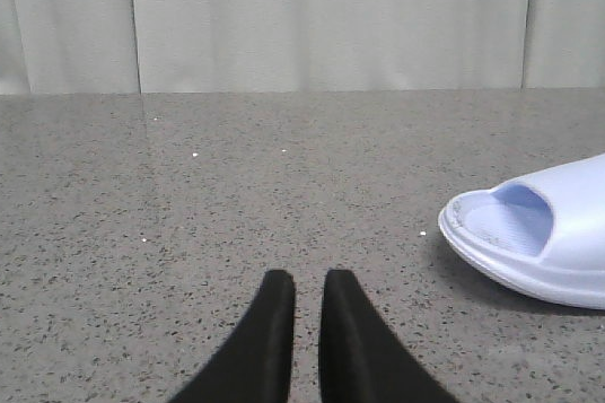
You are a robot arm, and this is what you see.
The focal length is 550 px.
1. State the lateral offset of the slipper at x=573, y=233 with respect to the gripper tips. Answer in millimeters.
Right by 123 millimetres.
2. Determine if the end effector, advanced 60 millimetres along its pointing direction, would still be short of the slipper at x=573, y=233. True or false?
True.
